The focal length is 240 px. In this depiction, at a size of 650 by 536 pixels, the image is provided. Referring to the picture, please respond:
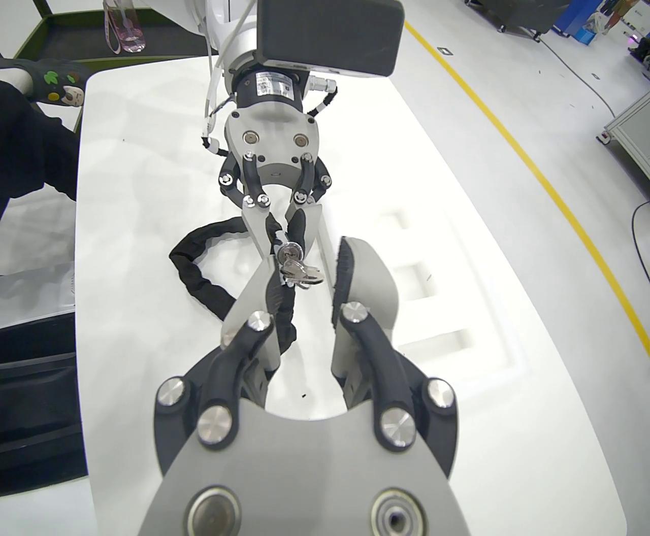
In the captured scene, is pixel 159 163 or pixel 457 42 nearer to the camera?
pixel 159 163

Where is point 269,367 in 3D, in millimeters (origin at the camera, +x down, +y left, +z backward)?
(37, 16, -83)

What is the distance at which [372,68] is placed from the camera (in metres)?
0.121

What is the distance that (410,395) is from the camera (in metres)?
0.064

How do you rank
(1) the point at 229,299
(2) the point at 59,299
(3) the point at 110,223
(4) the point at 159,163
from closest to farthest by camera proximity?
(1) the point at 229,299, (3) the point at 110,223, (4) the point at 159,163, (2) the point at 59,299

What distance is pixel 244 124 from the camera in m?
0.183

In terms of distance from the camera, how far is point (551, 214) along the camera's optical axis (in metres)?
1.304

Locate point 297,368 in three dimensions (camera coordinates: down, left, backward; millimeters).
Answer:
(131, 23, -287)

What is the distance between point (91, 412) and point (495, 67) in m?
2.922

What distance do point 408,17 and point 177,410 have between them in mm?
2978

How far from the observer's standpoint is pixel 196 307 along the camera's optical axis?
296mm

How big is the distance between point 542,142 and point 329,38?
223.1 cm

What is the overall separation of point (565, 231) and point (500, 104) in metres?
1.022

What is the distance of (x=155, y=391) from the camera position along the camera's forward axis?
0.259 meters

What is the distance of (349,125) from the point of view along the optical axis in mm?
439

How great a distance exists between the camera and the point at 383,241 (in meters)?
0.325

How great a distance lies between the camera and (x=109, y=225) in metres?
0.318

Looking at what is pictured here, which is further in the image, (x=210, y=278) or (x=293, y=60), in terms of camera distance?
(x=210, y=278)

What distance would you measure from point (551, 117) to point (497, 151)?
2.895ft

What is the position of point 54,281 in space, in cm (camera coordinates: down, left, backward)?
(6.8, 76.4, -66.1)

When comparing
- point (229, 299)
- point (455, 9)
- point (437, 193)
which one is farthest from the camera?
point (455, 9)

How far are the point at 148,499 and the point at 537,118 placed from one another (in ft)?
8.703

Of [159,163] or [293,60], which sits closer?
[293,60]
